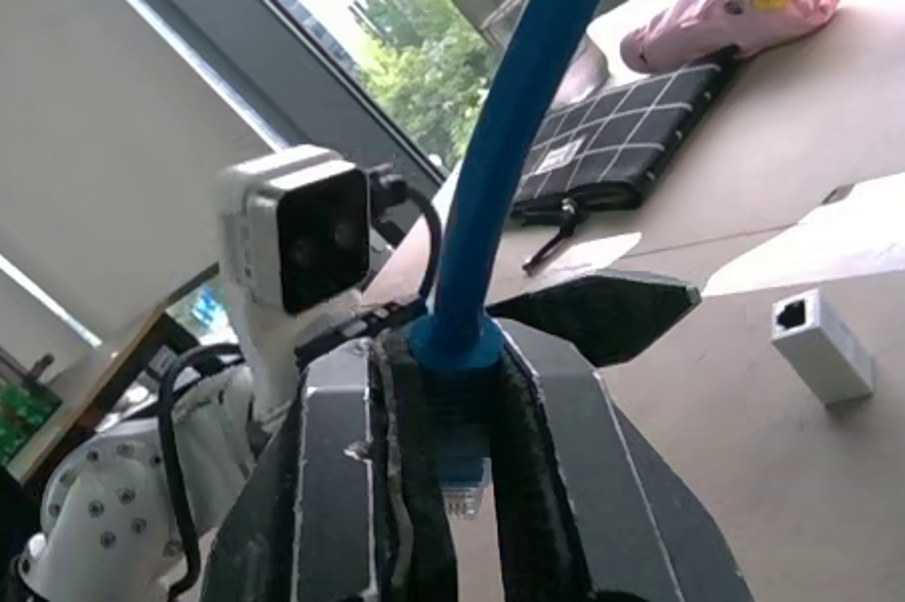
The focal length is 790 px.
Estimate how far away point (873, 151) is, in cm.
34.3
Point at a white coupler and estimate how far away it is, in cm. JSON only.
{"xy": [823, 346], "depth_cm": 25.7}
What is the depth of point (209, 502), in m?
0.29
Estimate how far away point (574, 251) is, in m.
0.49
